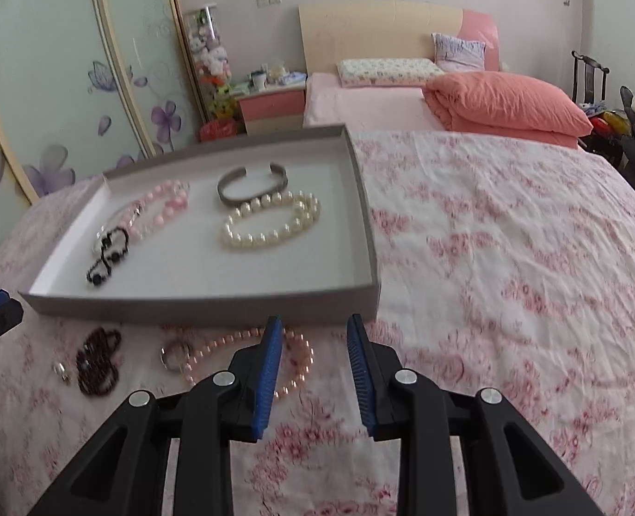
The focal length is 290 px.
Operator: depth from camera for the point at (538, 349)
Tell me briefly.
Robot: The camera is 0.124m from the point at (538, 349).
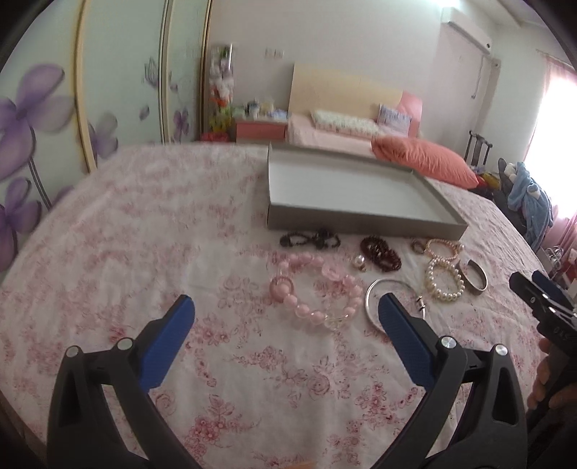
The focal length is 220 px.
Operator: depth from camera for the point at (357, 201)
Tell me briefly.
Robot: The camera is 0.328m from the point at (357, 201).
